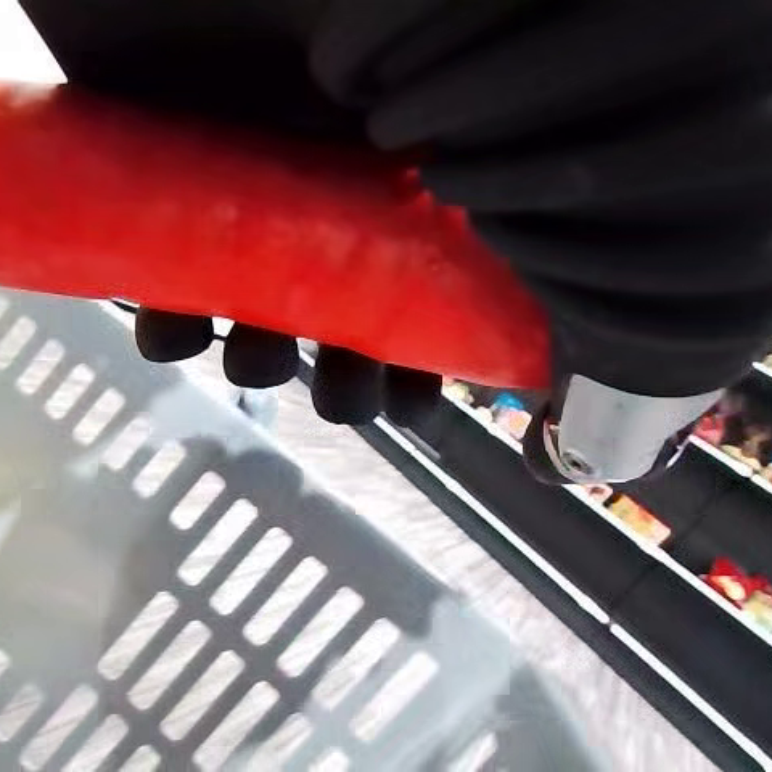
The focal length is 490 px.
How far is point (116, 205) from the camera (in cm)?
8.0
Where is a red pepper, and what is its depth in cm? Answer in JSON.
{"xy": [66, 192], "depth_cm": 8.0}
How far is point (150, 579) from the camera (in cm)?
17.7
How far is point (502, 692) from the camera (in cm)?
14.4
